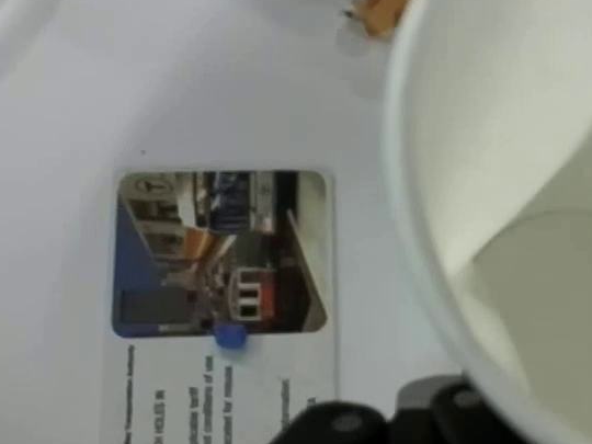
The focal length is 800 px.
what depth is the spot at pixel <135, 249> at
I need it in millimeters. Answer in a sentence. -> The spot at pixel <135, 249> lies at roughly 201 millimeters from the camera.
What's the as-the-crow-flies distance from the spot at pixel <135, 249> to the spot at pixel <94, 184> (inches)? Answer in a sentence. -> In the real scene, the spot at pixel <135, 249> and the spot at pixel <94, 184> are separated by 0.7 inches, point to point.
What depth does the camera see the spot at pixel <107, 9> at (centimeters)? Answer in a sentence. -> The estimated depth of the spot at pixel <107, 9> from the camera is 21.7 centimeters.
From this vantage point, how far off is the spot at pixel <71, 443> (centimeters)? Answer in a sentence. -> The camera is separated from the spot at pixel <71, 443> by 19.0 centimeters.
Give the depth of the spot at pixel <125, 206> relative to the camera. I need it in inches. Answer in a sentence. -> The z-distance from the camera to the spot at pixel <125, 206> is 8.0 inches.
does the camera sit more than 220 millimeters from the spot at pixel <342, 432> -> no
